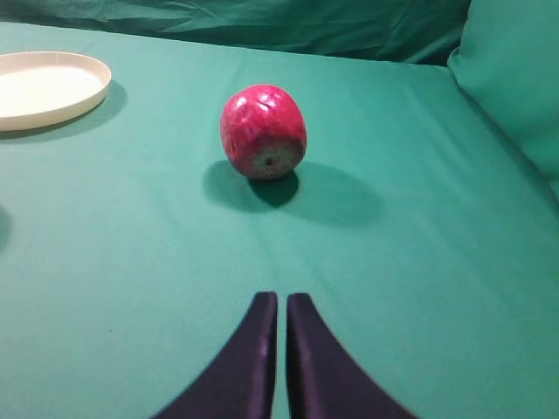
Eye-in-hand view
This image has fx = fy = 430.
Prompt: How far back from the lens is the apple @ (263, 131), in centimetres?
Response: 35.5 centimetres

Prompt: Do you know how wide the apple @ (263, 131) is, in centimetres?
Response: 7.5 centimetres

